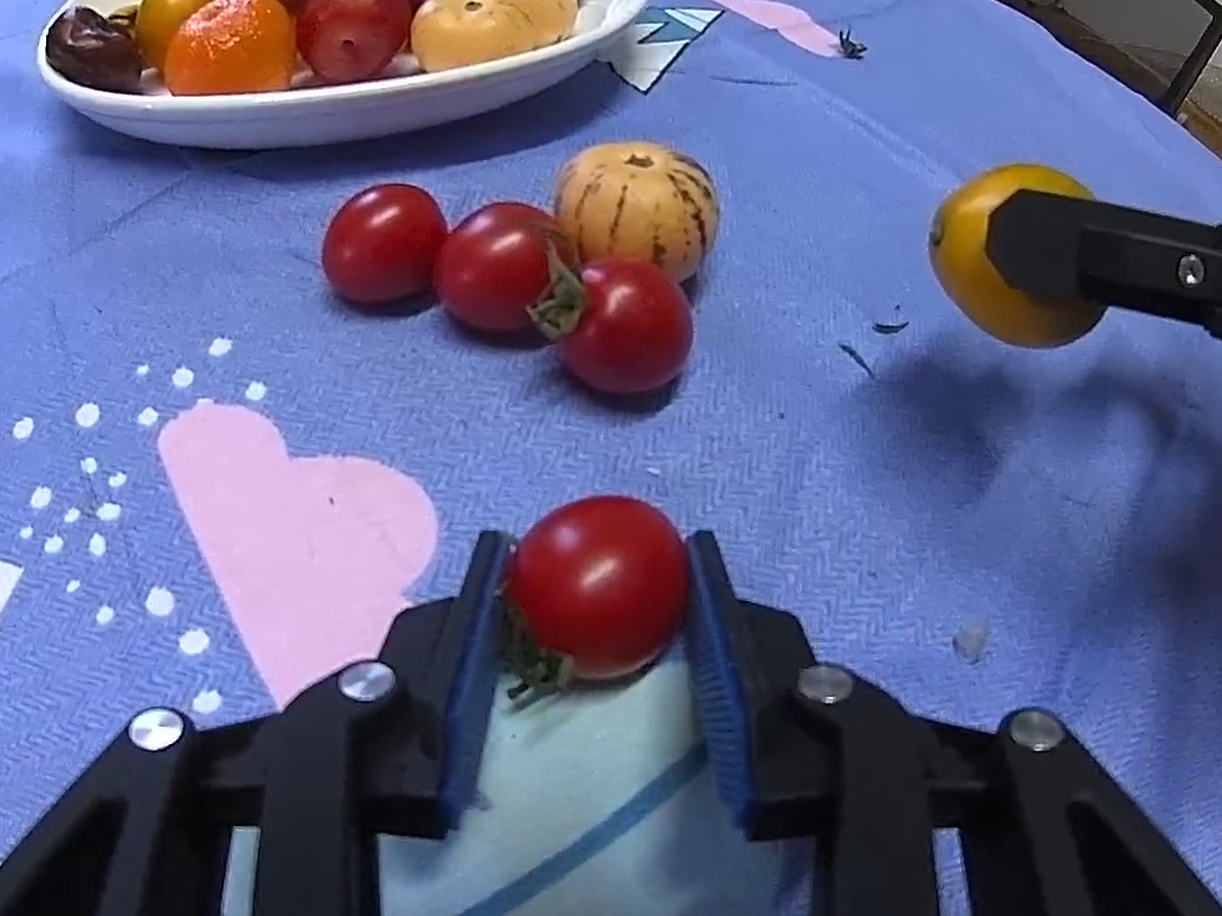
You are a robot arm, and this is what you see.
1. Which side of the photo, top or bottom, should a crop start from so that the glossy red cherry tomato at (598, 588) disappears before the couple dark red plums?
Options: bottom | top
bottom
2. If the image is given a quarter turn clockwise, would the glossy red cherry tomato at (598, 588) end up above or below the couple dark red plums?
Options: above | below
below
3. To set a block down between the glossy red cherry tomato at (598, 588) and the couple dark red plums in the image, which side of the glossy red cherry tomato at (598, 588) should it go on, right or left?
Options: left | right
left
4. Someone ordered these by distance from the lens, farthest first: the glossy red cherry tomato at (598, 588), then the couple dark red plums. Is that wrong or correct?
Options: correct | wrong
wrong
5. Would the glossy red cherry tomato at (598, 588) have a smaller row number than the couple dark red plums in an image array where row 0 is the top?
Options: yes | no
no
